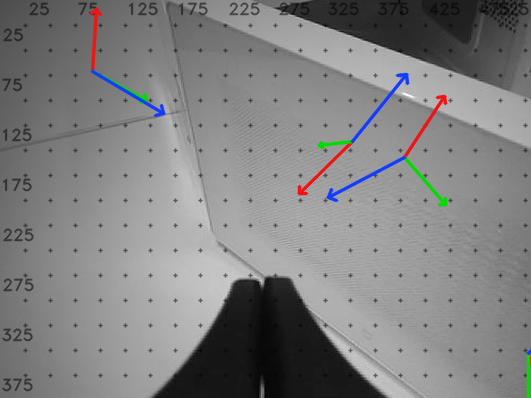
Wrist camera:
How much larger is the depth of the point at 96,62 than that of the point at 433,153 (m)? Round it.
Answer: around 0.52 m
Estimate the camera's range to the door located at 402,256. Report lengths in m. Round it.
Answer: around 0.31 m
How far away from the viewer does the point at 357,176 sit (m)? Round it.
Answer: around 0.30 m
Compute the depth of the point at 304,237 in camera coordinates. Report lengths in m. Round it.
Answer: around 0.38 m
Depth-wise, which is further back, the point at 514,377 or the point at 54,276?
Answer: the point at 54,276
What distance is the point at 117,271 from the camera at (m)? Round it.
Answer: around 0.50 m
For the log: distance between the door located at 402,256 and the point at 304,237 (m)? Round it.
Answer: around 0.09 m
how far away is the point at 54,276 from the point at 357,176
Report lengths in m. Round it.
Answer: around 0.33 m
